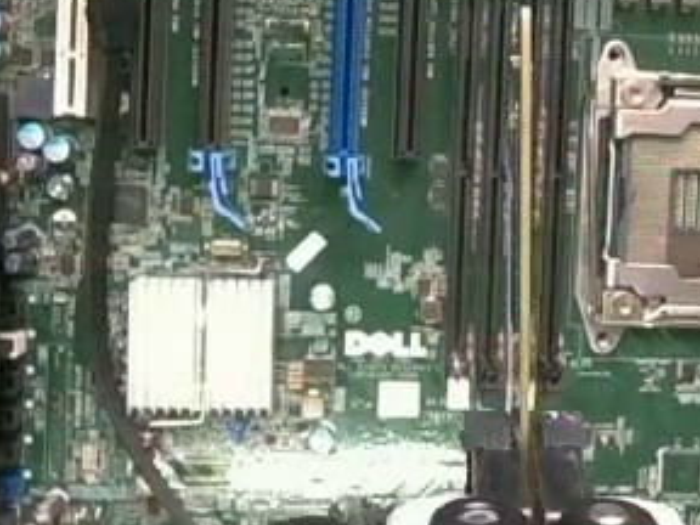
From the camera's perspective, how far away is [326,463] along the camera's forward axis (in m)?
0.325

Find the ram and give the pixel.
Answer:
(528, 212)

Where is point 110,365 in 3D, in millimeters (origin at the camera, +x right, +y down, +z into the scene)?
(-74, 31, 318)

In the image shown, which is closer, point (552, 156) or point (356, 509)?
point (552, 156)

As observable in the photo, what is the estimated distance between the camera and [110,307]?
31.9 cm

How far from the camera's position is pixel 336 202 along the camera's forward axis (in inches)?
12.31

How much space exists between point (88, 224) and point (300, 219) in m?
0.064

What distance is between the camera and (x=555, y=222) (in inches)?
12.13

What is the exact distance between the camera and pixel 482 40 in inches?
11.91

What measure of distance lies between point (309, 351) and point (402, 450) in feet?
0.147

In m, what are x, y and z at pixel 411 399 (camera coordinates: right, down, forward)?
(0.021, 0.044, 0.321)

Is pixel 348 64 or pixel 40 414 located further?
pixel 40 414

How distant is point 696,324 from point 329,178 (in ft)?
0.427

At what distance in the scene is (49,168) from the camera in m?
0.313

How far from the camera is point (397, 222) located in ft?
1.028

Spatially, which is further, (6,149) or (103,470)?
(103,470)

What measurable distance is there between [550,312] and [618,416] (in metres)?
0.044

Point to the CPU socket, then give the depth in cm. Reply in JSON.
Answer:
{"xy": [693, 202], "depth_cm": 30.8}

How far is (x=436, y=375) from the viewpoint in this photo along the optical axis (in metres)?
0.320
